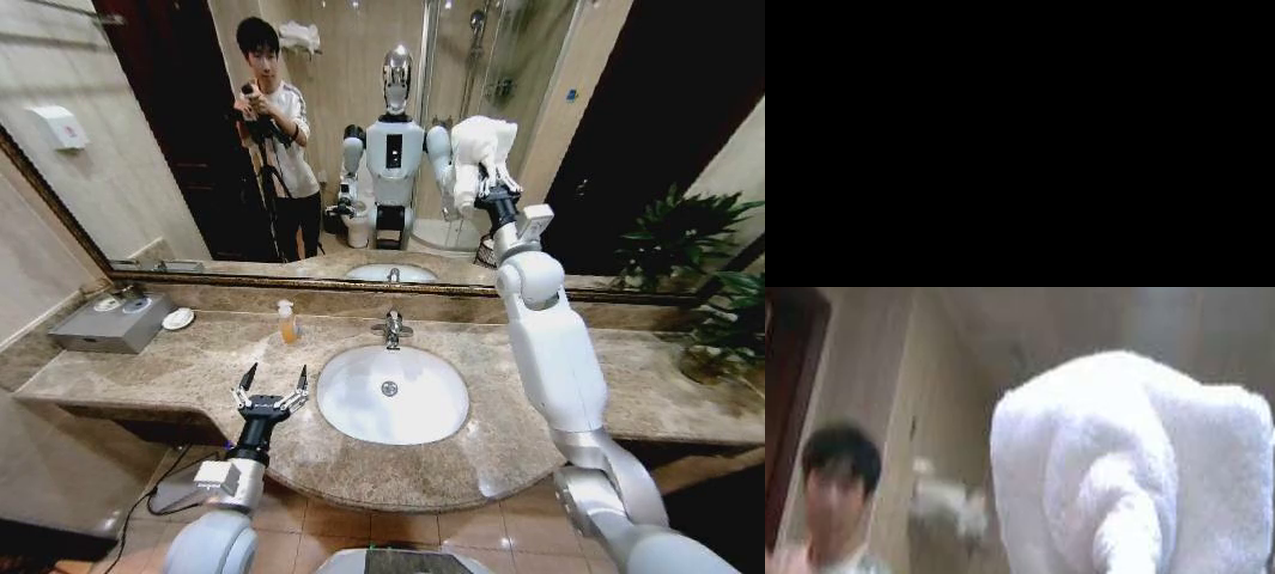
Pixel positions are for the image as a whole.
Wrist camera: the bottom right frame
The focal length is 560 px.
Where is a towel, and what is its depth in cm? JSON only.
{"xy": [1133, 492], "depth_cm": 18.7}
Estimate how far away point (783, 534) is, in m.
1.75
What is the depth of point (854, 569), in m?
1.45
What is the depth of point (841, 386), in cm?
190.7
